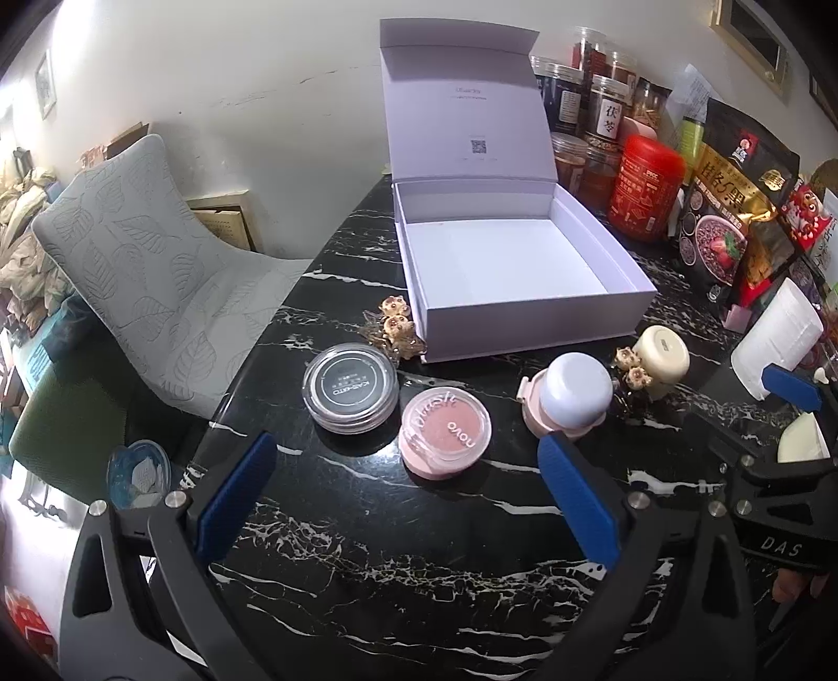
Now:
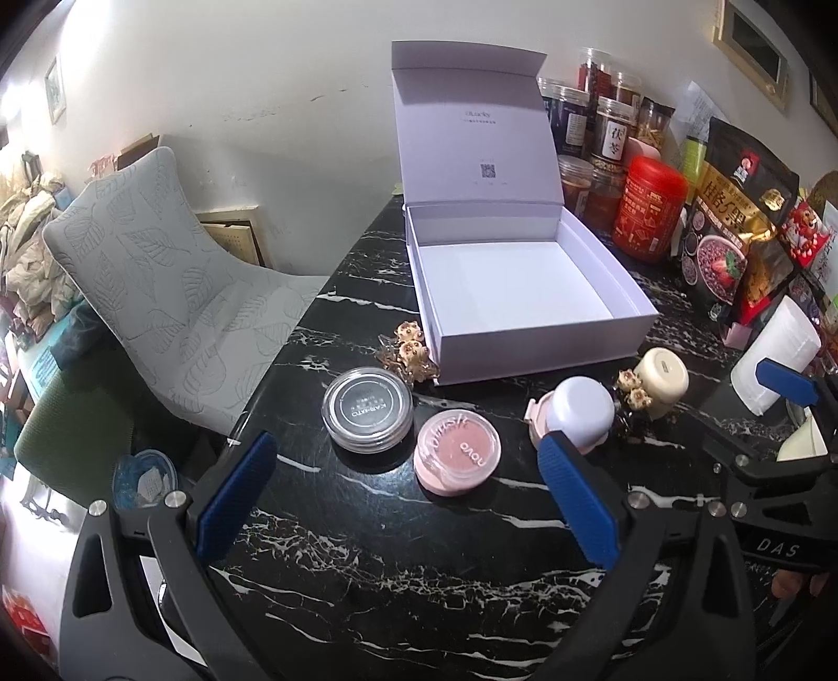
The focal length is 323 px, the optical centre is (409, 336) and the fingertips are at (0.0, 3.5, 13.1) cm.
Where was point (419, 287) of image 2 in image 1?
[407, 262]
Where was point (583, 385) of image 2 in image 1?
[579, 362]
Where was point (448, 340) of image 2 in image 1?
[434, 314]
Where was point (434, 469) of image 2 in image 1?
[420, 451]
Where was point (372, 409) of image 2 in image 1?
[355, 387]
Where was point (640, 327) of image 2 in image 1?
[638, 304]
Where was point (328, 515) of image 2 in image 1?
[310, 500]
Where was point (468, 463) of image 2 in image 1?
[456, 444]
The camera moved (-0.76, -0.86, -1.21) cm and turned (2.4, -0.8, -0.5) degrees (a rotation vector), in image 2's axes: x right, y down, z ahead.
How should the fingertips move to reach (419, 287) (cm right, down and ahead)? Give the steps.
In image 1: (407, 262)
Lens distortion: small
With the camera's turn undone = (407, 262) rotated by (-2.4, 0.8, 0.5) degrees = (412, 276)
Parallax in y = 276 - 287 = -11 px
Pixels from centre = 276 - 336 = -60 px
Depth = (focal length × move down - pixels from centre × move ahead) / parallax = (323 × (-0.86) - (-60) × (-1.21)) / (-11) = (-277.78 - 72.6) / (-11) = -350.38 / (-11) = 31.9 cm
Right of the camera = (x - centre x) × depth / focal length = (419 - 409) × 31.9 / 323 = 1.0 cm
Down from the camera = (y - centre y) × depth / focal length = (287 - 336) × 31.9 / 323 = -4.8 cm
Offset = (right, down, depth) - fingertips = (1.0, -4.8, 31.9) - (0.0, 3.5, 13.1) = (1.0, -8.3, 18.8) cm
Would closing now pinch that exact spot? no
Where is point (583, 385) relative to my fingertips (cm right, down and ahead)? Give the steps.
In image 1: (579, 362)
Lens distortion: too large to triangulate
Estimated depth ≈ 19.8 cm
Right of the camera ≈ 12.0 cm
Down from the camera ≈ 3.4 cm
Offset = (right, down, depth) - fingertips = (12.0, 3.4, 19.8) - (0.0, 3.5, 13.1) = (12.0, -0.1, 6.7) cm
Would closing now pinch that exact spot? no
